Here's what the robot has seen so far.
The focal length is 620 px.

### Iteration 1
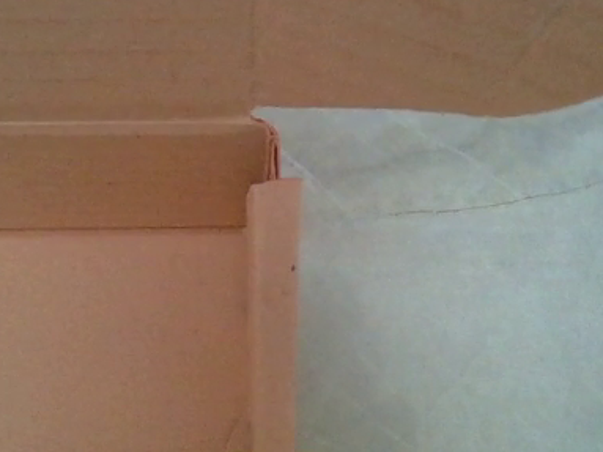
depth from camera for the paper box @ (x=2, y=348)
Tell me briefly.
Around 108 mm.
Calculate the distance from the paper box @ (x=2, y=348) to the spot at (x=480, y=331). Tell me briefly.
Roughly 97 mm.
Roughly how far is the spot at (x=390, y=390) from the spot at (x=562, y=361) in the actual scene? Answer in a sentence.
It comes to 37 mm.
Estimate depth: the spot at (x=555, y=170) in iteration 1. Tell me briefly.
Maybe 140 mm.

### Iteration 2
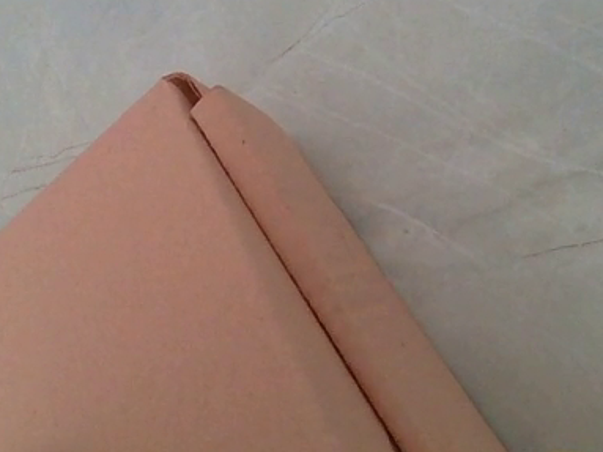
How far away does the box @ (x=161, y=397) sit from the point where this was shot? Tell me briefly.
Maybe 87 mm.
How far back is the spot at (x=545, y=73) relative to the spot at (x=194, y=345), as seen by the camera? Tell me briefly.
41 mm, approximately.
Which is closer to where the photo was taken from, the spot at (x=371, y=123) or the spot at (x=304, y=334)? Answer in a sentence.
The spot at (x=304, y=334) is closest.
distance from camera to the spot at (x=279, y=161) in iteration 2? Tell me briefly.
Looks like 111 mm.
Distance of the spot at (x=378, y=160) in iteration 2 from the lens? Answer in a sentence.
Its depth is about 139 mm.
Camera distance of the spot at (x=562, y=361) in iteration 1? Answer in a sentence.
It's about 134 mm away.
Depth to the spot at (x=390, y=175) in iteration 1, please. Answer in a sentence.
I'd say 140 mm.
